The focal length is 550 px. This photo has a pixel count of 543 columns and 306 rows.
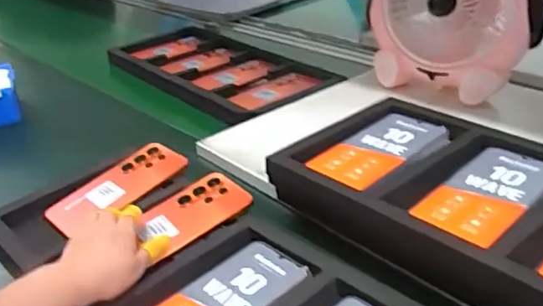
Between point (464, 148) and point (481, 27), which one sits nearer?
point (464, 148)

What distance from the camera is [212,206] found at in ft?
1.964

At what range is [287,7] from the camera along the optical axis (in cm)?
155.8

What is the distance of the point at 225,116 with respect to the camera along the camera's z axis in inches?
34.19

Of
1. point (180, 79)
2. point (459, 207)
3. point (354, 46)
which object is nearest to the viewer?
point (459, 207)

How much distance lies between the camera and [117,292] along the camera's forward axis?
47.7cm

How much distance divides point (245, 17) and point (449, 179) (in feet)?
3.087

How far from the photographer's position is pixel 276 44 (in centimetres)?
125.6

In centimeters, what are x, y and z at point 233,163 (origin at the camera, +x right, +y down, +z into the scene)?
(-5.0, 1.3, 71.7)

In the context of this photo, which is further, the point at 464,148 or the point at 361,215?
the point at 464,148

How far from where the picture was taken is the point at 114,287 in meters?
0.475

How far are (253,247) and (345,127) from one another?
0.193 meters

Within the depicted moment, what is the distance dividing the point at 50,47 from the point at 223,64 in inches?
26.42

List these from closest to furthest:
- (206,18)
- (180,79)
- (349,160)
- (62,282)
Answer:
(62,282)
(349,160)
(180,79)
(206,18)

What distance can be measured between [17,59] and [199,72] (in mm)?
436

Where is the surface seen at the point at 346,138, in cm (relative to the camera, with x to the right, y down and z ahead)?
(8.5, -1.6, 63.8)

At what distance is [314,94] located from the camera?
2.956ft

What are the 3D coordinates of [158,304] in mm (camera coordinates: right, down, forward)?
(-103, 139, 497)

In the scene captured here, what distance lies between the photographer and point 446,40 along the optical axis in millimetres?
833

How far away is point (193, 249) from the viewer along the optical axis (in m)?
0.556

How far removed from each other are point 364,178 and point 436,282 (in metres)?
0.124

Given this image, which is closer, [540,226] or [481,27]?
[540,226]

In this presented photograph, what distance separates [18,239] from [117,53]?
0.584 m
